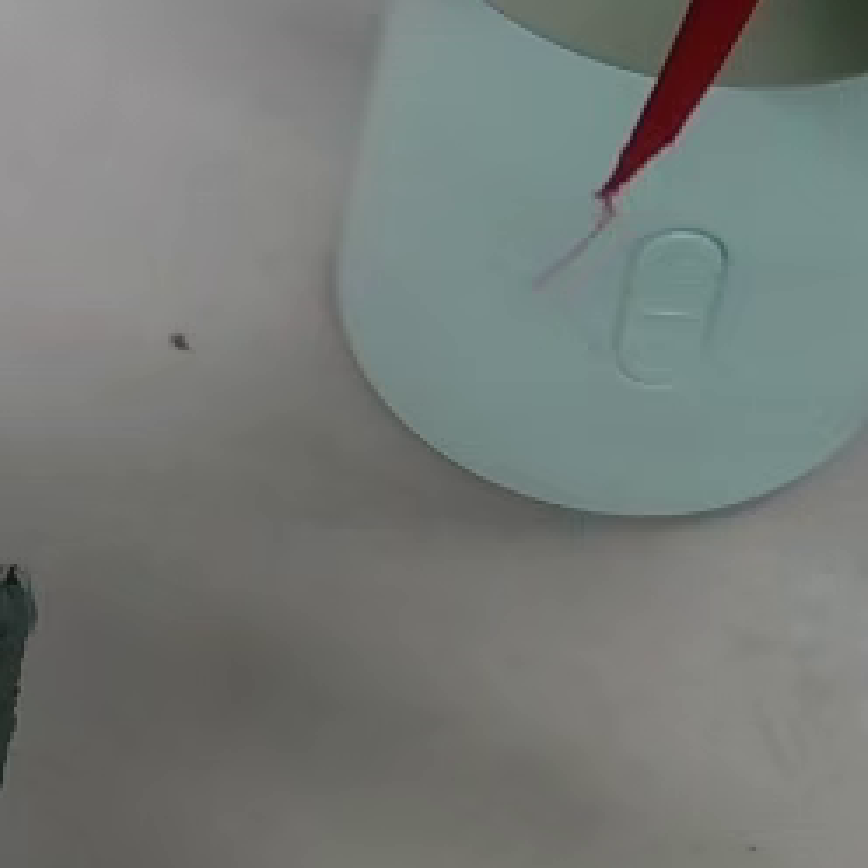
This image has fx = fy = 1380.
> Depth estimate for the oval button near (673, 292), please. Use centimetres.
15.6 centimetres
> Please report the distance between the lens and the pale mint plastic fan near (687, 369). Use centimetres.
16.4 centimetres
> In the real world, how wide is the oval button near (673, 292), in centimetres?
1.0 centimetres
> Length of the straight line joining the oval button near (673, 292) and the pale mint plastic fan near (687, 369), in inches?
0.5 inches
